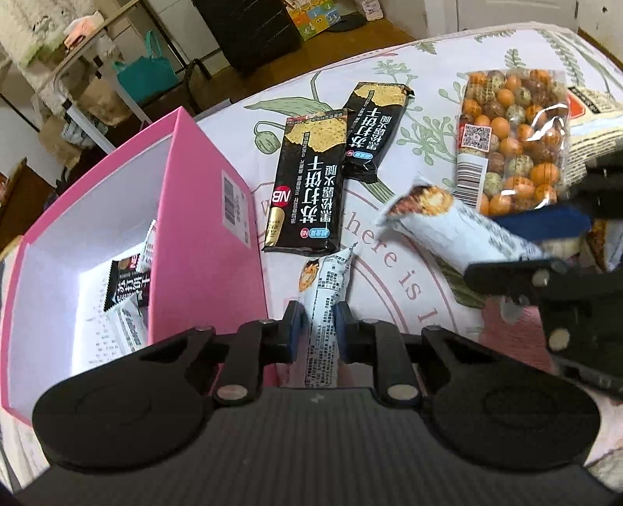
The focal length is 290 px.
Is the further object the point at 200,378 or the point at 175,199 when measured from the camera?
the point at 175,199

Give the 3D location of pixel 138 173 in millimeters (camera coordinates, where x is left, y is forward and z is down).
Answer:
(143, 199, -54)

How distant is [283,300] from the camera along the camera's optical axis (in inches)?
8.01

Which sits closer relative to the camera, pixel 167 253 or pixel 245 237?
pixel 167 253

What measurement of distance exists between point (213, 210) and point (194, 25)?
148.9cm

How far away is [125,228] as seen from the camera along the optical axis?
0.832 ft

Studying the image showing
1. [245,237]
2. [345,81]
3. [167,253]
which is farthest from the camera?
[345,81]

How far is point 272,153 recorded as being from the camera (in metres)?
0.269

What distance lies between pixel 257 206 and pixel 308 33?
57.12 inches

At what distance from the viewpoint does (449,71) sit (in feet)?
0.844

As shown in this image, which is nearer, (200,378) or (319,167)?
(200,378)

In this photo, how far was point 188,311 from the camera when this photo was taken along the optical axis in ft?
0.390

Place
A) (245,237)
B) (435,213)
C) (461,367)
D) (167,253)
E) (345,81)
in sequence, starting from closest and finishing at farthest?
(461,367) → (167,253) → (435,213) → (245,237) → (345,81)

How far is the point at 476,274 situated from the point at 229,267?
0.137 meters

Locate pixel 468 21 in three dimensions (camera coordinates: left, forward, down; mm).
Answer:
(-650, 832, -925)

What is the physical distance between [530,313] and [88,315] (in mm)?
434

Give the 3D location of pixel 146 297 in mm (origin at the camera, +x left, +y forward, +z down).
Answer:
(153, 229, 52)

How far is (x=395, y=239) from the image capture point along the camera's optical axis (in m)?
0.195

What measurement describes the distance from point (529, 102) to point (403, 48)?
8.91 inches

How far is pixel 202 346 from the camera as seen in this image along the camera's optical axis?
0.082 metres

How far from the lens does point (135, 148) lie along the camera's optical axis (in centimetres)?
18.1

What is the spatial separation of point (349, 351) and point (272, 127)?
256 millimetres

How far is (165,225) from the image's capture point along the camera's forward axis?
12.1 cm
